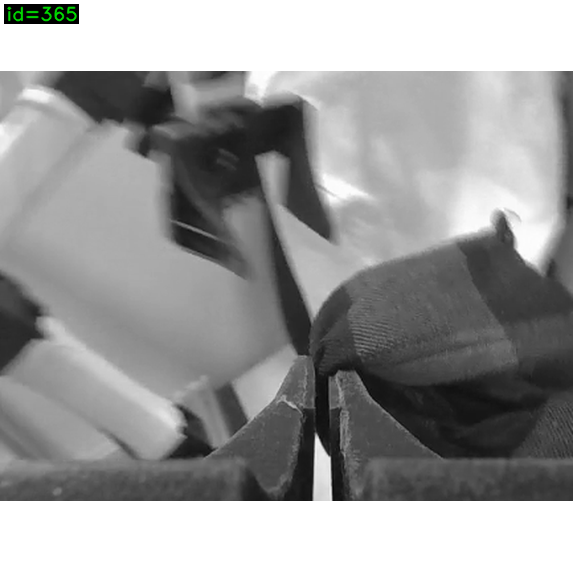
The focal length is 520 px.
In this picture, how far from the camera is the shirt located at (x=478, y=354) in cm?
14.5cm
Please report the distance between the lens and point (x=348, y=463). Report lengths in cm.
7.3cm
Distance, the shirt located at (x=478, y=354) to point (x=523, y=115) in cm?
63.7cm
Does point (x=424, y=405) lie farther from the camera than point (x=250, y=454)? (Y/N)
Y
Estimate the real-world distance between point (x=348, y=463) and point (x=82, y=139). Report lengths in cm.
45.8cm
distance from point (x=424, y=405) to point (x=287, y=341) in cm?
81.6cm
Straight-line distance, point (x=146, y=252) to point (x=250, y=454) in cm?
78.4cm
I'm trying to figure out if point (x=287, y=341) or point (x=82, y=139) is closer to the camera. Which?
point (x=82, y=139)
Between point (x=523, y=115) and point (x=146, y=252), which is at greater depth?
point (x=146, y=252)
